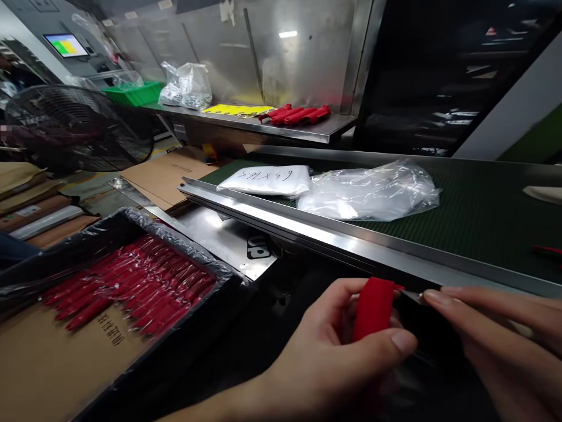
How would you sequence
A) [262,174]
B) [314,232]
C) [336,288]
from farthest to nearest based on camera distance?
1. [262,174]
2. [314,232]
3. [336,288]

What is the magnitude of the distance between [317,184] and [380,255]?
247 mm

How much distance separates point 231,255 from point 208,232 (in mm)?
173

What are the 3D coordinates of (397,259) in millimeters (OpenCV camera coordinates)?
(173, 95, 270)

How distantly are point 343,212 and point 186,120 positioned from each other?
3.477 feet

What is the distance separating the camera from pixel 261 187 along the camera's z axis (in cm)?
46.6

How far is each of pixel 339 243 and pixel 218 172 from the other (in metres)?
0.577

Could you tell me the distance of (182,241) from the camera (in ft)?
1.542

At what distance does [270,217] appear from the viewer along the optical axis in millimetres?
416

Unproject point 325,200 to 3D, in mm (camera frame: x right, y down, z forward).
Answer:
(96, -30, 400)

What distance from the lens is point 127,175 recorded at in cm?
100.7

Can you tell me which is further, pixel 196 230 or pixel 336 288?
pixel 196 230

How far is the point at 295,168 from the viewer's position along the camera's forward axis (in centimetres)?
52.4

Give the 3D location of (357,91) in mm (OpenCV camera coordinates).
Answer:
(177, -366, 427)

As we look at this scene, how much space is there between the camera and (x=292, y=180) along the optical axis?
1.572ft

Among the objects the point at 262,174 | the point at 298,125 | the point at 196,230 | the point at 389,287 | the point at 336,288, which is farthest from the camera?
the point at 196,230

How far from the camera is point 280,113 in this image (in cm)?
49.7

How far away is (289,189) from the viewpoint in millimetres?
447

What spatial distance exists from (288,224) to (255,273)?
0.967 ft

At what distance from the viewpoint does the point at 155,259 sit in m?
0.602

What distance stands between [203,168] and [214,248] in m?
0.549

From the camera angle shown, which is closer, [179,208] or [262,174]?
[262,174]

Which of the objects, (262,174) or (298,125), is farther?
(262,174)
